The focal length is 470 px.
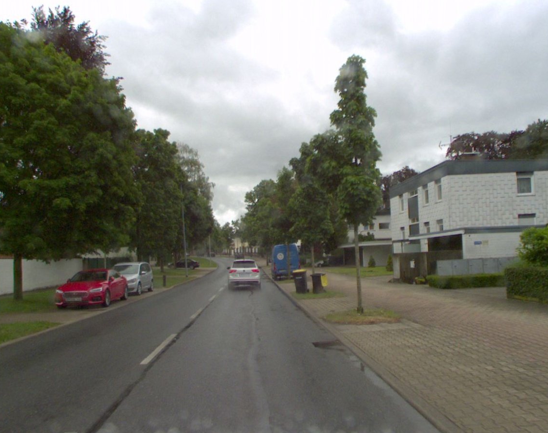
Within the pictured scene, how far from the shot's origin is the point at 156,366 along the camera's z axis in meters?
6.72

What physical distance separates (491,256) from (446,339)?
1728cm

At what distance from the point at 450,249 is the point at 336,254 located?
126 ft

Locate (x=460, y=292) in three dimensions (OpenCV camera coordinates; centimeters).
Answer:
(635, 264, 1642)

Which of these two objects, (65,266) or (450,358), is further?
(65,266)

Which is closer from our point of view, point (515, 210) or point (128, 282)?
point (128, 282)

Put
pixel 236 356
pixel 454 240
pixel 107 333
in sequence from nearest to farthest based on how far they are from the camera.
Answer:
pixel 236 356 → pixel 107 333 → pixel 454 240

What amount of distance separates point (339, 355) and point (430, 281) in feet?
43.3

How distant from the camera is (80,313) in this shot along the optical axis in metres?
14.7

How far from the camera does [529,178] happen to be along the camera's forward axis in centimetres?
3244

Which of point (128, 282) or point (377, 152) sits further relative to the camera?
point (128, 282)

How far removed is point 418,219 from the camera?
39.4 meters

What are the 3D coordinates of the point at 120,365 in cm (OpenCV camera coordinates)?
(-232, 222, 677)

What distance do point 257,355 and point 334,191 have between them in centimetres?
610

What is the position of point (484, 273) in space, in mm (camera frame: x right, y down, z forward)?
(8728, 2409, 20150)

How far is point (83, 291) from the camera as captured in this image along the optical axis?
52.3 ft

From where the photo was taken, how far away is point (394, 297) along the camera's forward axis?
16.0 metres

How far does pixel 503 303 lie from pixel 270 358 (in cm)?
816

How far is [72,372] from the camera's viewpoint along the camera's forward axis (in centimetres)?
637

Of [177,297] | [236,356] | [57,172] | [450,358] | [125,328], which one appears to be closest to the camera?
[450,358]

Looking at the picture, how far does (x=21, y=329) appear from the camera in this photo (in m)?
10.3

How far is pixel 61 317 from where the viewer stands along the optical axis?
13.5 meters

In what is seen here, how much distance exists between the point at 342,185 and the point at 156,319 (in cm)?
611
